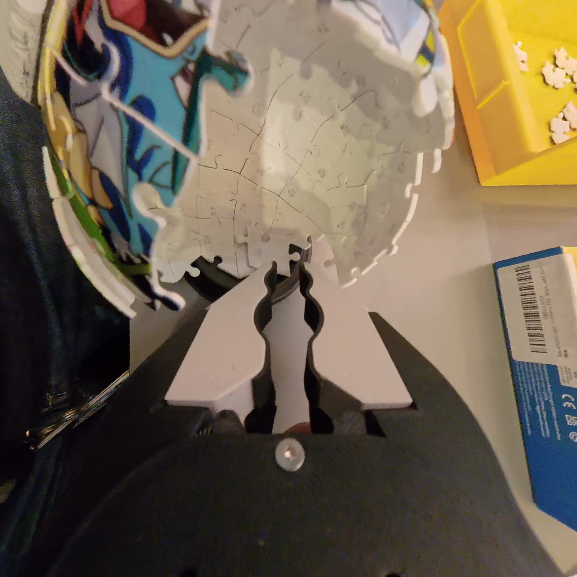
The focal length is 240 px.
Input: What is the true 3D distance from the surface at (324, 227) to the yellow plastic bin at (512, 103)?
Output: 0.177 m
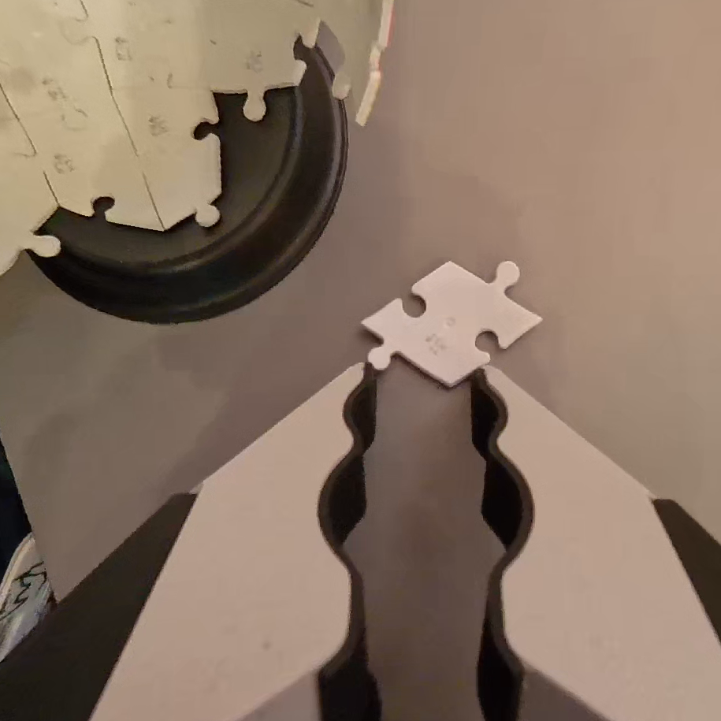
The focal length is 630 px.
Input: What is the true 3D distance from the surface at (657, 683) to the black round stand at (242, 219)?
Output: 0.136 m
